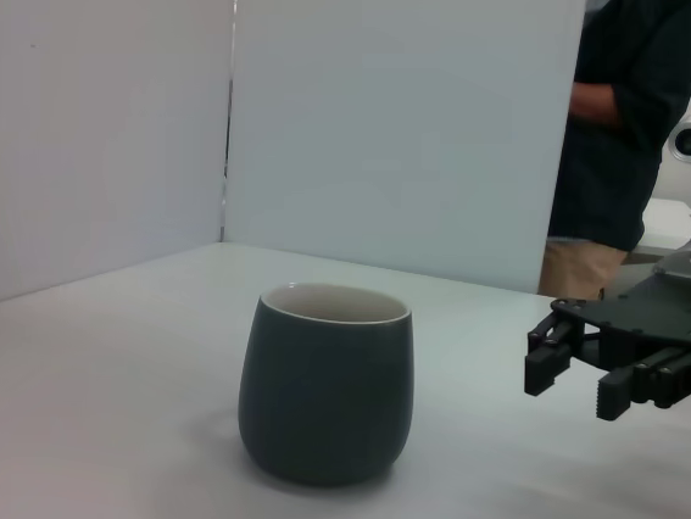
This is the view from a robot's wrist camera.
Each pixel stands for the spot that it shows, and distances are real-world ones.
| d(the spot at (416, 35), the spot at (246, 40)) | 21.0 centimetres |
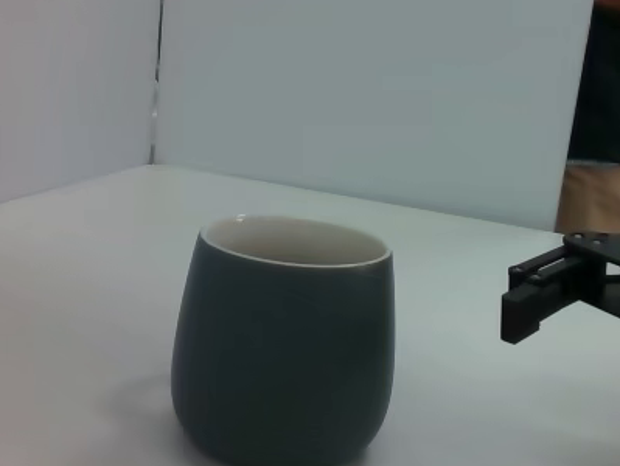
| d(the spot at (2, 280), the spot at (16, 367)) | 13.3 centimetres |
